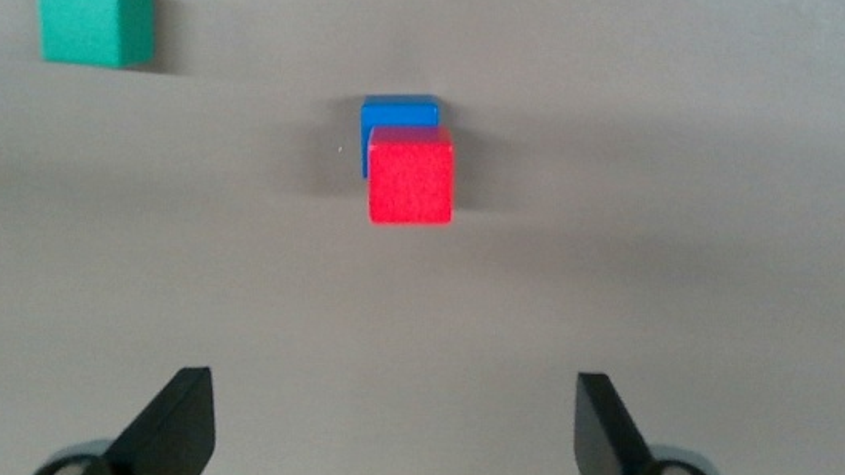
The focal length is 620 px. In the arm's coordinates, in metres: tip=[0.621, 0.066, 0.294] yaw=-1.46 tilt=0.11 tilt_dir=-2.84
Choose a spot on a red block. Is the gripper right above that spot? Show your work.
Red block: at (411, 160)
Where the gripper would land: (411, 194)
Error right in the image ~ 0.000 m
Error up in the image ~ 0.020 m
Image right, in the arm's axes = (cos(yaw), sin(yaw)) = (cos(-1.46), sin(-1.46)) = (0.111, -0.994)
Image up, in the arm's axes = (-sin(yaw), cos(yaw)) = (0.994, 0.111)
Move = error right * image right + error up * image up = 0.000 * (0.111, -0.994) + 0.020 * (0.994, 0.111) = (0.020, 0.002) m
Target = tip + move = (0.621, 0.066) + (0.020, 0.002) = (0.641, 0.068) m
Distance to move = sqrt(0.020**2 + 0.002**2) = 0.02010 m
Lined up (within 0.02 m)? 0.02010 >= 0.02, so no
